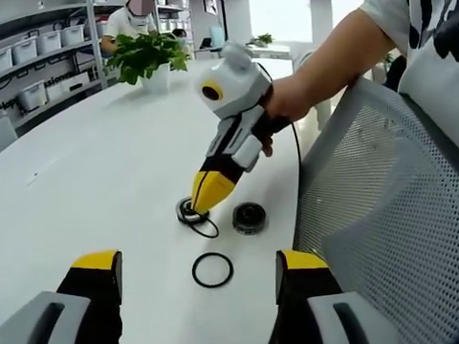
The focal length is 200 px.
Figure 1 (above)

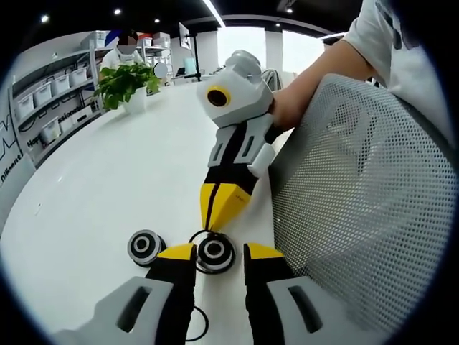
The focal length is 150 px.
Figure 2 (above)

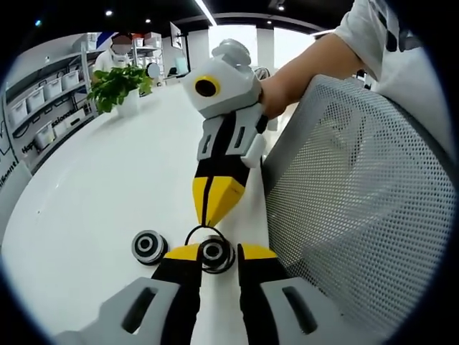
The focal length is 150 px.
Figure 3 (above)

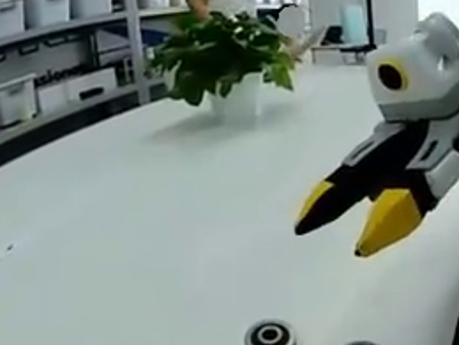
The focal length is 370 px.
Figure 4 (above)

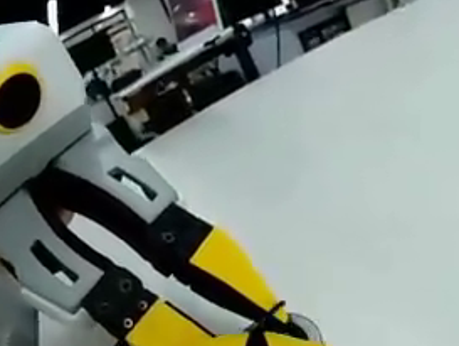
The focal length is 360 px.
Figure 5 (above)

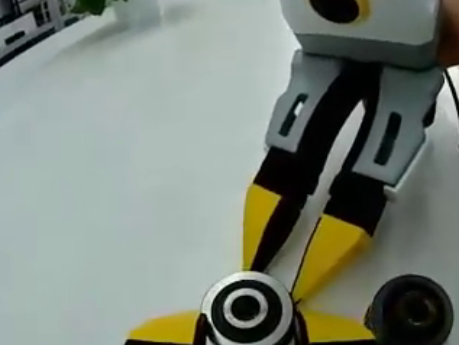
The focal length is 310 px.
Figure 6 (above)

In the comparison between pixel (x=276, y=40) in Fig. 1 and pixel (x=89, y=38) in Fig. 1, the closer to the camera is pixel (x=89, y=38) in Fig. 1.
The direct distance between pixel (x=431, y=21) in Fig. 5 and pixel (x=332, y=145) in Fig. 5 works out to 0.5m.
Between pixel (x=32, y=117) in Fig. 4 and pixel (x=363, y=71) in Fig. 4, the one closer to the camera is pixel (x=363, y=71) in Fig. 4.
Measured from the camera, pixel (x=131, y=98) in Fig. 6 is 0.4m away.
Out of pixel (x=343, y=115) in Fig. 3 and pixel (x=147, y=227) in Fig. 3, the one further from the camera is pixel (x=147, y=227) in Fig. 3.
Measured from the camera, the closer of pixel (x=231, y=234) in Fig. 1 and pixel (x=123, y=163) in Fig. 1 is pixel (x=231, y=234) in Fig. 1.
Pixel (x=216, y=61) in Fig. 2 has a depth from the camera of 4.0m.
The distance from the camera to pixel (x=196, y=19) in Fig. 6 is 0.6m.
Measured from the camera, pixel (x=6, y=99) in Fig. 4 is 2.1m away.
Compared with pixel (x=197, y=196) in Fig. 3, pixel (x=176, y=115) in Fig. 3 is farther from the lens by 0.4m.
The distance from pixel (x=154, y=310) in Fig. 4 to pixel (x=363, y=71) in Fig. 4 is 1.6m.
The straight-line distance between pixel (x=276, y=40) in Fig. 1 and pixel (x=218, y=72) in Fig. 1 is 5.3m.
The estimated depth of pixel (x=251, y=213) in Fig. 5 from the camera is 0.3m.
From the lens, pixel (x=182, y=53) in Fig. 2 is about 3.6m away.
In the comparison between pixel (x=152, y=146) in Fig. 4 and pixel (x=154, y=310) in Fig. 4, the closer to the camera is pixel (x=154, y=310) in Fig. 4.
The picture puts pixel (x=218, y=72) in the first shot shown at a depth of 0.2m.
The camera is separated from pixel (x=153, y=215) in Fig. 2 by 0.2m.
